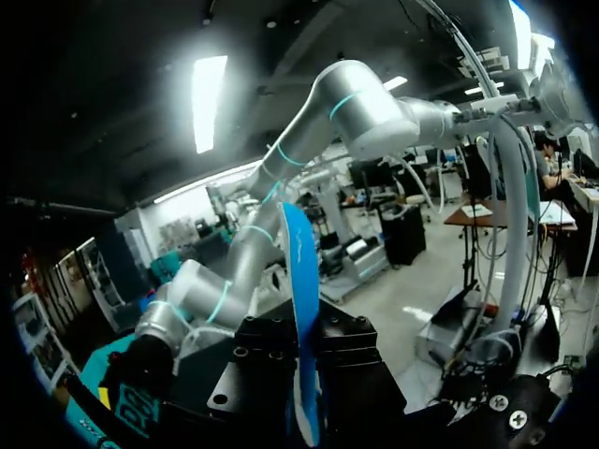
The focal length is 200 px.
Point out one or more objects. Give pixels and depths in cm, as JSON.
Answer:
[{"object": "insole", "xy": [301, 282], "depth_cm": 9.1}]

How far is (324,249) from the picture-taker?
2425 mm

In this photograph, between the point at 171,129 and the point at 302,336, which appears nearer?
the point at 302,336

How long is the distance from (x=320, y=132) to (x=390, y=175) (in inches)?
73.78

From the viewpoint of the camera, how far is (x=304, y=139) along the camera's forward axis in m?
0.340

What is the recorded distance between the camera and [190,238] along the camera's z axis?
18.426 feet

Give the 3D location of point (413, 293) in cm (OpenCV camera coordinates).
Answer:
(90.3, 52.9, 147.9)

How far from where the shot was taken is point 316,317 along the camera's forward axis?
0.304 feet

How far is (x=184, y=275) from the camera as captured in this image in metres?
0.285

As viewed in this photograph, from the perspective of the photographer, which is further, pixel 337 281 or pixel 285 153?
pixel 337 281

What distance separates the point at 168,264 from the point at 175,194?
200.31 inches

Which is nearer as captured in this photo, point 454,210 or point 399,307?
point 399,307

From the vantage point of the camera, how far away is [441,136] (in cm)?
36.4

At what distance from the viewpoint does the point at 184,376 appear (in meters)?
0.399

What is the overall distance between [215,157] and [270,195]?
617.1 centimetres

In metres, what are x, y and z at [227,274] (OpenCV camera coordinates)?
(-0.153, 0.081, 0.349)

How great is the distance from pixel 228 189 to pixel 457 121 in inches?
49.76

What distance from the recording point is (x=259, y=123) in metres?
4.626
